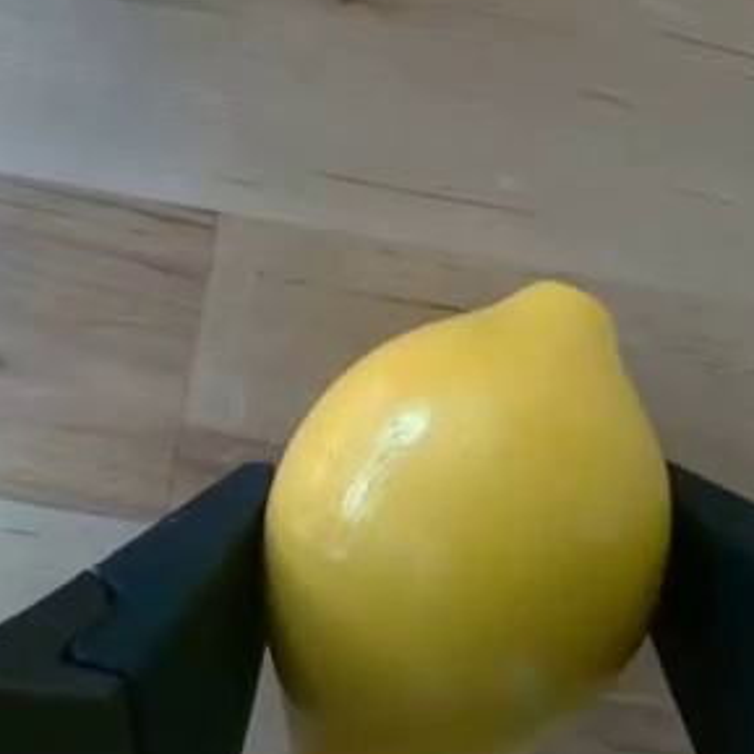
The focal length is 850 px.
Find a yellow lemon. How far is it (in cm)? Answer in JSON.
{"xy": [468, 515], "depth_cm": 8.1}
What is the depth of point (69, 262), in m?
0.12
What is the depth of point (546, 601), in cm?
8.1
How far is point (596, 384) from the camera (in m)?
0.09
